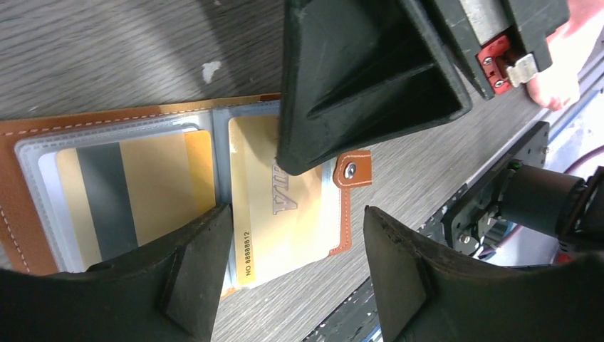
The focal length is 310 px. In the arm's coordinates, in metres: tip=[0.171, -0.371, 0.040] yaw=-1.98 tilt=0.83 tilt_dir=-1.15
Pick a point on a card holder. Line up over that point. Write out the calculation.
Card holder: at (47, 144)
Going straight down, the gripper lands at: (284, 202)
Error right in the image ≈ -0.089 m
Error up in the image ≈ 0.041 m
Image right, in the arm's axes = (cos(yaw), sin(yaw)) = (cos(-1.98), sin(-1.98)) = (-0.398, -0.917)
Image up, in the arm's axes = (-sin(yaw), cos(yaw)) = (0.917, -0.398)
Move = error right * image right + error up * image up = -0.089 * (-0.398, -0.917) + 0.041 * (0.917, -0.398) = (0.073, 0.065) m
New position = tip + move = (0.171, -0.371) + (0.073, 0.065) = (0.244, -0.306) m
Length of the move = sqrt(0.073^2 + 0.065^2) = 0.098 m
Lined up before moving (within 0.02 m)? 0.098 >= 0.02, so no
